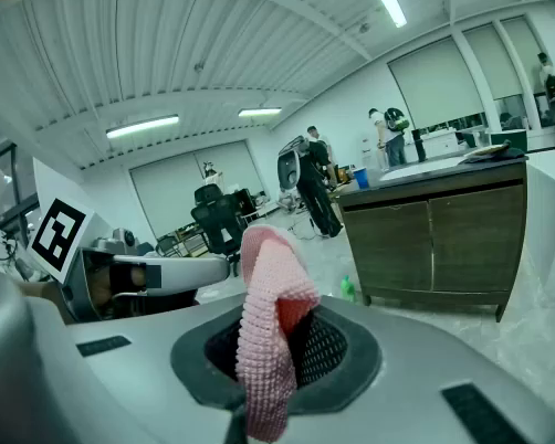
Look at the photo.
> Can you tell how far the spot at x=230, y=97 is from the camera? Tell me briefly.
2.6 m.
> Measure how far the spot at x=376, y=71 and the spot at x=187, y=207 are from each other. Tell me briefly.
5.6 m or so.
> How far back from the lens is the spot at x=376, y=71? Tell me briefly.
Roughly 2.5 m.
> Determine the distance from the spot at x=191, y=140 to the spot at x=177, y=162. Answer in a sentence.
It comes to 0.7 m.
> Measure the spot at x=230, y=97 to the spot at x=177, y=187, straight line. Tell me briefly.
Around 2.6 m, point to point.
